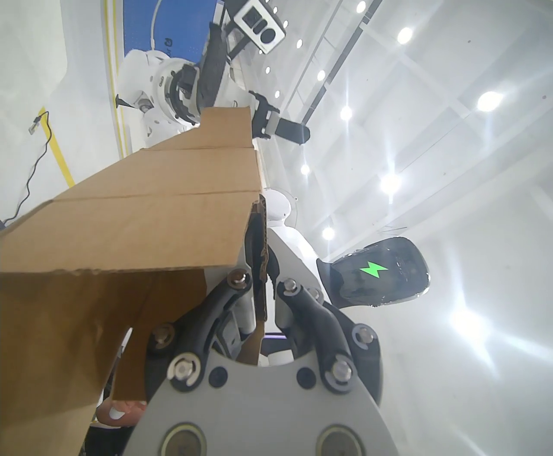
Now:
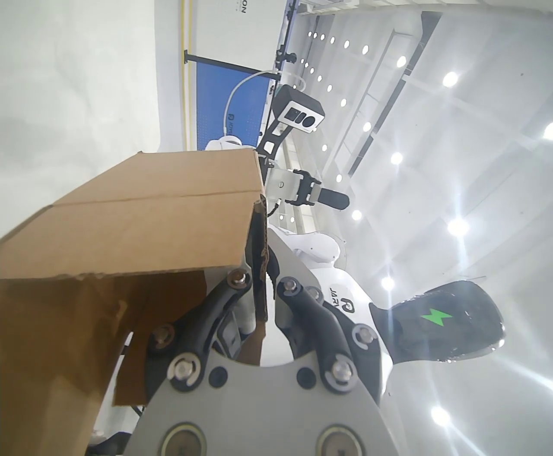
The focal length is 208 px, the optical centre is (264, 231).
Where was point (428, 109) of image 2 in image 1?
[380, 64]
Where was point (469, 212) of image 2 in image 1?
[401, 171]
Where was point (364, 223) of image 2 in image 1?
[311, 177]
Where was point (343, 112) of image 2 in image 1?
[298, 55]
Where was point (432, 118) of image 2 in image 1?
[383, 74]
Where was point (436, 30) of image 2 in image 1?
out of view
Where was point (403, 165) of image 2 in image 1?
[351, 121]
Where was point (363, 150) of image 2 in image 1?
[315, 102]
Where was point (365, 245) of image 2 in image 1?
[311, 200]
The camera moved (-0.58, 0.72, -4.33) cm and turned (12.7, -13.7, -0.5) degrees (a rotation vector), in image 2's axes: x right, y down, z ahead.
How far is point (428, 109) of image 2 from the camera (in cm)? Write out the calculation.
Same point in image 1: (380, 64)
Lens distortion: too large to triangulate
Depth by eye ≈ 405.1 cm
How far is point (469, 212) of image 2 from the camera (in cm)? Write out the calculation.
Same point in image 1: (401, 171)
Lens distortion: too large to triangulate
Depth by eye ≈ 354.0 cm
